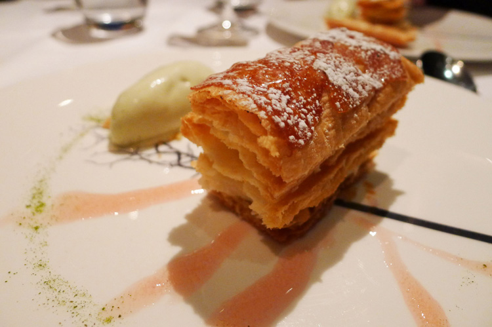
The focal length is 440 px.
What width must the gripper clear to close on the pale green quenelle at 155,105? 3.2 cm
Of the silver spoon at 446,69 and the golden browned pastry top at 310,81, which is a longer way from the camera? the silver spoon
Which is the far one, the pale green quenelle at 155,105 or the pink sauce drizzle at 117,201? the pale green quenelle
